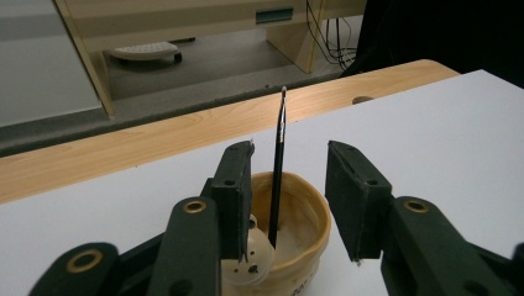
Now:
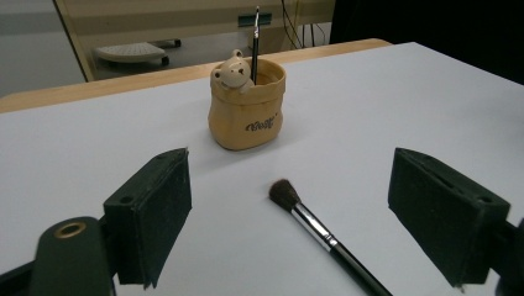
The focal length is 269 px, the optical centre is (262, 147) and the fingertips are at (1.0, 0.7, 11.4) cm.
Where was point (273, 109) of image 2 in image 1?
[308, 274]
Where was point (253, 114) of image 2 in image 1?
[275, 293]
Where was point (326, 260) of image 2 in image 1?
out of view
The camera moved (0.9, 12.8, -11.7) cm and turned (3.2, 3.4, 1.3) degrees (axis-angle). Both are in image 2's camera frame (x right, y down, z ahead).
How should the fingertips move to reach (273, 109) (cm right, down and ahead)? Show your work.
In image 1: (308, 274)
Lens distortion: small
With the camera's turn undone = (308, 274) rotated by (-3.2, -3.4, -1.3) degrees = (296, 291)
Shift in y = 291 − 109 = 182 px
Pixels from centre = 291 − 147 = 144 px
Depth = (focal length × move down − pixels from centre × move ahead) ÷ shift = (269 × 12.8 − 144 × (-11.7)) ÷ 182 = (3443.2 − (-1684.8)) ÷ 182 = 5128 ÷ 182 = 28.2 cm
Right of the camera = (x − centre x) × depth ÷ focal length = (273 − 262) × 28.2 ÷ 269 = 1.2 cm
Down from the camera = (y − centre y) × depth ÷ focal length = (109 − 147) × 28.2 ÷ 269 = -4.0 cm
Offset = (right, down, depth) − fingertips = (1.2, -4.0, 28.2) − (1.0, 0.7, 11.4) = (0.2, -4.7, 16.8) cm
Is that point where the fingertips would close? no
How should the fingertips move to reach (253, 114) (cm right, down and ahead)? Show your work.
In image 1: (275, 293)
Lens distortion: small
With the camera's turn undone = (275, 293) rotated by (-3.2, -3.4, -1.3) degrees = (263, 313)
Shift in y = 313 − 114 = 199 px
Pixels from centre = 313 − 147 = 166 px
Depth = (focal length × move down − pixels from centre × move ahead) ÷ shift = (269 × 12.8 − 166 × (-11.7)) ÷ 199 = (3443.2 − (-1942.2)) ÷ 199 = 5385.4 ÷ 199 = 27.1 cm
Right of the camera = (x − centre x) × depth ÷ focal length = (253 − 262) × 27.1 ÷ 269 = -0.9 cm
Down from the camera = (y − centre y) × depth ÷ focal length = (114 − 147) × 27.1 ÷ 269 = -3.3 cm
Offset = (right, down, depth) − fingertips = (-0.9, -3.3, 27.1) − (1.0, 0.7, 11.4) = (-1.9, -4.0, 15.7) cm
Is that point where the fingertips would close? no
